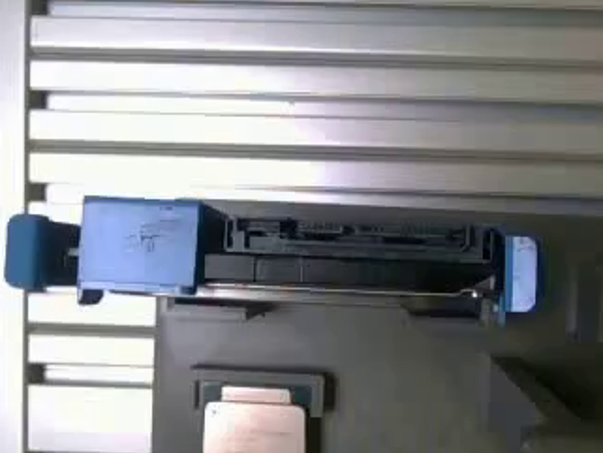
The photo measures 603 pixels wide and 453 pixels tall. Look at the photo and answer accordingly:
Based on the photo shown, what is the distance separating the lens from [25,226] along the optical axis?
0.533 feet

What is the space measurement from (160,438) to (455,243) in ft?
0.67

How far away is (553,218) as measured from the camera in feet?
1.00

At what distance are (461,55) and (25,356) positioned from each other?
23.1cm

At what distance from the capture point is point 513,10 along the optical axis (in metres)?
0.31

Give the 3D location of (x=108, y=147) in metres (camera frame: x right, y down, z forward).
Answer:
(-0.083, -0.034, 0.337)

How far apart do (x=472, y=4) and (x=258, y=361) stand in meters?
0.18

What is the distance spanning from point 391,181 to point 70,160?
0.461 ft

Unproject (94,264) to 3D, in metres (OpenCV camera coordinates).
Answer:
(-0.045, 0.008, 0.166)

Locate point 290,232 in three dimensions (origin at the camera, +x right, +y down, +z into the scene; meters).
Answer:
(-0.002, 0.001, 0.168)

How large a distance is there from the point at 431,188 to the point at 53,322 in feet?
0.58

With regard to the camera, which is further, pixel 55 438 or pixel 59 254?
pixel 55 438

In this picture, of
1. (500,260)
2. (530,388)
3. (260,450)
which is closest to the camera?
(500,260)

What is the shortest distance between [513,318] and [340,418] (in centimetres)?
8.4

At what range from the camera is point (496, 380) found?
28.0cm

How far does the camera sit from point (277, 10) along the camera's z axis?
329 mm

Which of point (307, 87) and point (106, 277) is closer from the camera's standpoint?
point (106, 277)

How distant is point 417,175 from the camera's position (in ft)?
1.04

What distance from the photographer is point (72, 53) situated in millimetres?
341

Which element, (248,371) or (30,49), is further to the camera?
(30,49)

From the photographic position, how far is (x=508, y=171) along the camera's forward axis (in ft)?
1.03

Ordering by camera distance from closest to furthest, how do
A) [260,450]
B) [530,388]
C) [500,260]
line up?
[500,260]
[530,388]
[260,450]

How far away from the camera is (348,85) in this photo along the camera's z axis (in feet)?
1.06
